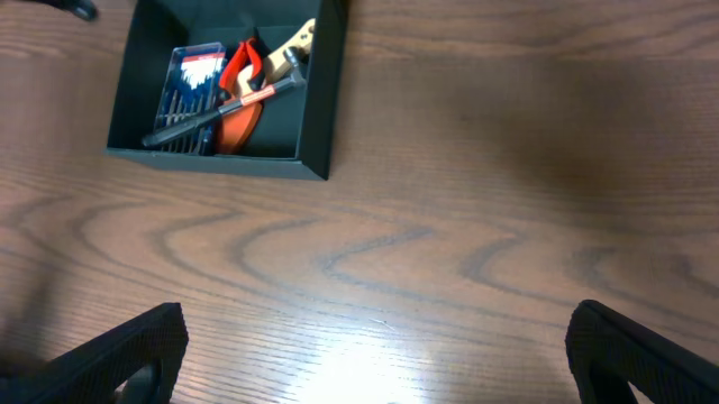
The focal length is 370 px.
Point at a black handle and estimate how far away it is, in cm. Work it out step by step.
Location: (181, 129)
Opposite edges: (142, 143), (220, 114)
Span in the image = sqrt((220 - 142)**2 + (143 - 114)**2) = 83 px
Real span ~ 8.0 cm
Depth = focal length * real span / span in the image = 370 * 8.0 / 83 = 35.7 cm
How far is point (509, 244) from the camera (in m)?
0.329
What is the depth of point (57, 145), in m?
0.445
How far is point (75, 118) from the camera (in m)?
0.447
